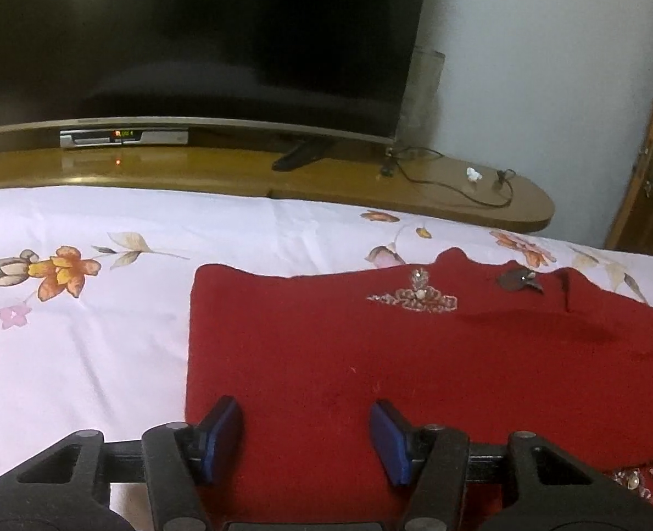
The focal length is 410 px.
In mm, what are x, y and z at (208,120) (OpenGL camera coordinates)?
(-212, 271, -704)

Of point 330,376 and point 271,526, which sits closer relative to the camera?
point 271,526

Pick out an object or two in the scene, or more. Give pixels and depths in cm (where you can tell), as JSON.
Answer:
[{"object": "red knitted garment", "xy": [416, 371], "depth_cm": 17.5}, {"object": "large dark television", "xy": [152, 30], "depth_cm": 59.4}, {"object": "low wooden stand", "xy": [223, 173], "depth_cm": 64.9}, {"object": "glass vase", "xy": [424, 90]}, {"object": "floral bedsheet", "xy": [31, 371], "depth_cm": 14.3}, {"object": "set-top box", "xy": [124, 137], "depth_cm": 69.8}]

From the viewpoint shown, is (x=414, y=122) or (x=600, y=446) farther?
(x=414, y=122)

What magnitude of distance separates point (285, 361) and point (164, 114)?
66.8cm

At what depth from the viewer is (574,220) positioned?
1.225 metres

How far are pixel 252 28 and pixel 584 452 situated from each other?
73.4 cm

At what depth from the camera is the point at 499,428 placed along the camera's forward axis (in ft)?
0.488

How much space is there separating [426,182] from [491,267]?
1.676ft

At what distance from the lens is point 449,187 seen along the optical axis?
2.590ft

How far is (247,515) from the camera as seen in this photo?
0.343 ft

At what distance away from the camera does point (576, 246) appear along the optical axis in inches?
16.50

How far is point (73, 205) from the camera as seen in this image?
0.275 metres

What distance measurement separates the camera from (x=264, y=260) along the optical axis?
257mm

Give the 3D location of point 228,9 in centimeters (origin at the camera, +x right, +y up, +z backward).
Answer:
(-16.1, 45.1, -60.0)

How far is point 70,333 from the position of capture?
169 mm

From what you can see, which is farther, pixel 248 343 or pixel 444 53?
pixel 444 53

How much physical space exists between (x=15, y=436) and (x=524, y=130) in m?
1.263
